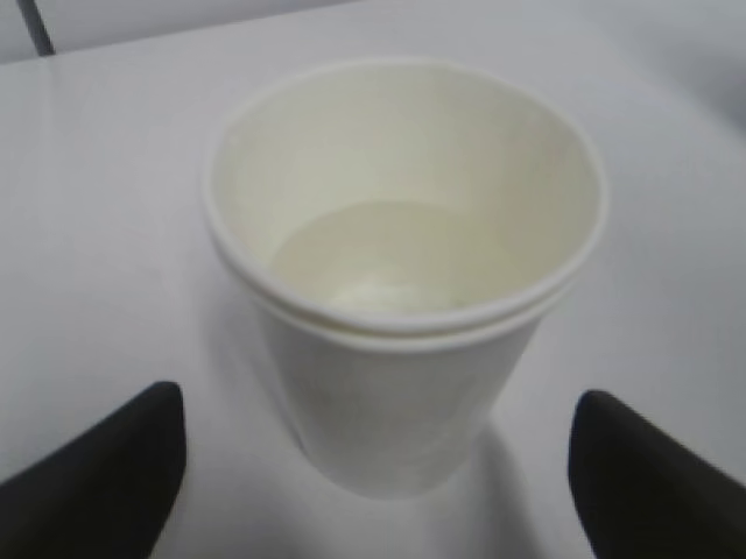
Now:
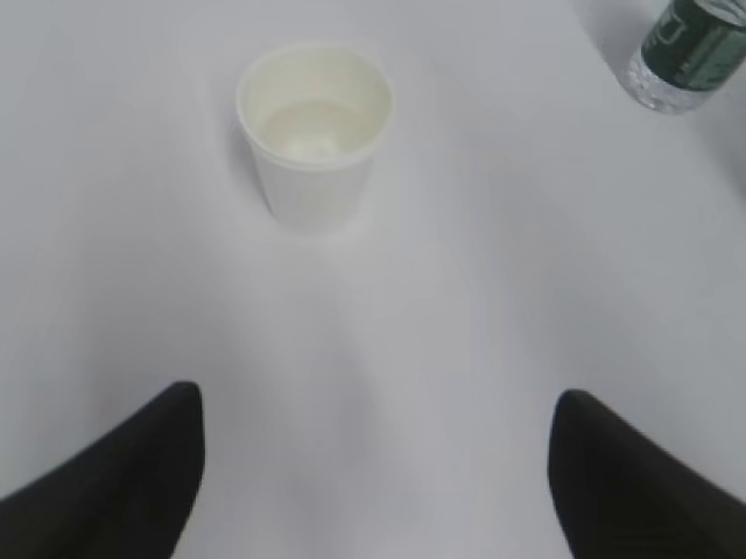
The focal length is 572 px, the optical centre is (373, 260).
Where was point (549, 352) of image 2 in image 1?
out of view
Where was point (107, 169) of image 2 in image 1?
out of view
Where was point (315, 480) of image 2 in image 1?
out of view
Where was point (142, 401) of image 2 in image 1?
out of view
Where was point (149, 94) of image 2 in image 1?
[67, 271]
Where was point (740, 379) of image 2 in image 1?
out of view
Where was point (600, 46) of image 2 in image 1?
[737, 125]
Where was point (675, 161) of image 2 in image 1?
out of view
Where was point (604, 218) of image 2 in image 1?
out of view
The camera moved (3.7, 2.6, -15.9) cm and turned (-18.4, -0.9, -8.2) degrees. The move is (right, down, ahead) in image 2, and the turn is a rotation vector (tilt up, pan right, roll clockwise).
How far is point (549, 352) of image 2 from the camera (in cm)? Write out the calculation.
Match in image 1: out of view, so can't triangulate
Estimated depth ≈ 30.6 cm
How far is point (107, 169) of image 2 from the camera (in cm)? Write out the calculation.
Match in image 1: out of view, so can't triangulate
Estimated depth ≈ 32.8 cm
